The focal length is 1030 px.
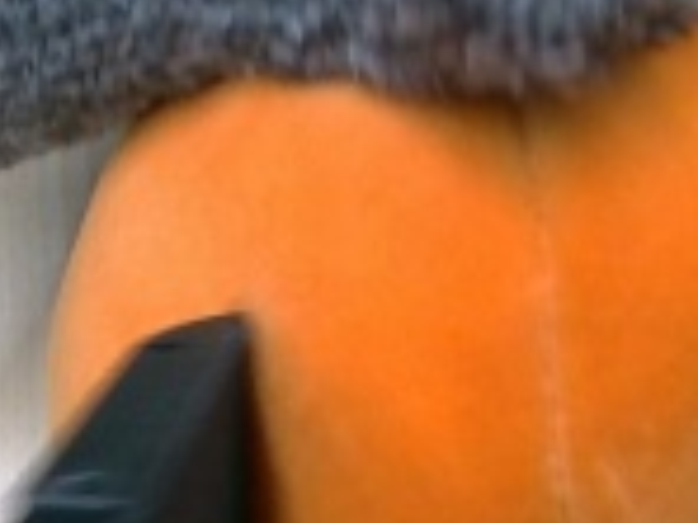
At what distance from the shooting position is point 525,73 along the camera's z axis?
9.2 cm

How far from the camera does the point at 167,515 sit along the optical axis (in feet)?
0.22

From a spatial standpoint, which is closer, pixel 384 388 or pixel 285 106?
pixel 384 388

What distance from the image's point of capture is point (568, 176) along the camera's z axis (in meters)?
0.08

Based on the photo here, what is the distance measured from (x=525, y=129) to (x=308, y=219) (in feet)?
0.06

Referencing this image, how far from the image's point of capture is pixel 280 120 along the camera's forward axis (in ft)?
0.33

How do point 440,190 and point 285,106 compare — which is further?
point 285,106

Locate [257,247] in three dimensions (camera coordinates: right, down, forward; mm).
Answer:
(-8, -1, 90)

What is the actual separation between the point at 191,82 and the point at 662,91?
51 millimetres

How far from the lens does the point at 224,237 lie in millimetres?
92

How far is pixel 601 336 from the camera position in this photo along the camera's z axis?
8.0cm

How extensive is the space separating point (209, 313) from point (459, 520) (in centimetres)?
2.9

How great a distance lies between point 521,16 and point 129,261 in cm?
4.3

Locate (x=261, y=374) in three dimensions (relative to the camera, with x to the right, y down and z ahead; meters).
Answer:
(-0.007, 0.010, 0.087)

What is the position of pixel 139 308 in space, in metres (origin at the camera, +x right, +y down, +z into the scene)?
(-0.019, 0.004, 0.097)

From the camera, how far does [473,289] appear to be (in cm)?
8.1

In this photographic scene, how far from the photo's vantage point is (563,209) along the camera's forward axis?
3.20 inches

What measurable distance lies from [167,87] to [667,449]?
2.49 inches

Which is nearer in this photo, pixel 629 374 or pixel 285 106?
pixel 629 374

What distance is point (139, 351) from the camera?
0.09 meters

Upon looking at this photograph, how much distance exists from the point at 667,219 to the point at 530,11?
2.2cm
